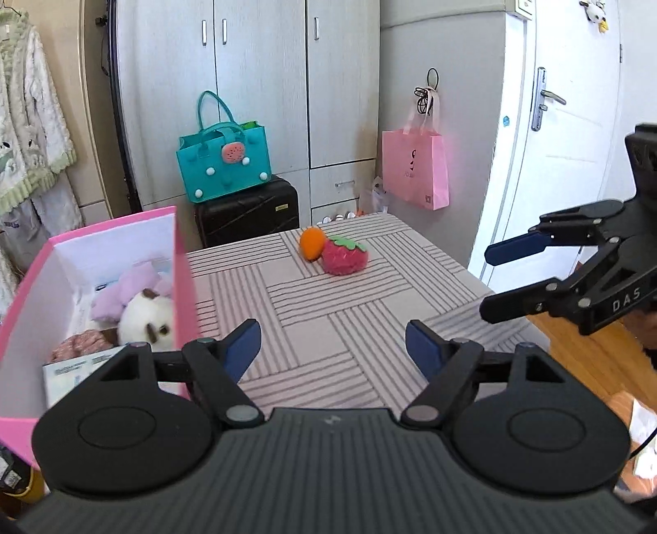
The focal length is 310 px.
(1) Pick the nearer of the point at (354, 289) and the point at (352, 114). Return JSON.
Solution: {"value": "point at (354, 289)"}
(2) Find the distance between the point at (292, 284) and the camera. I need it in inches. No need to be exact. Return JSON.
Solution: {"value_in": 16}
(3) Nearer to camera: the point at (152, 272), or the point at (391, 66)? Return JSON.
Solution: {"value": "point at (152, 272)"}
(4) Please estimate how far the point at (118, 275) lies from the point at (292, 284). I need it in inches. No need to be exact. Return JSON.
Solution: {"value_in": 10}
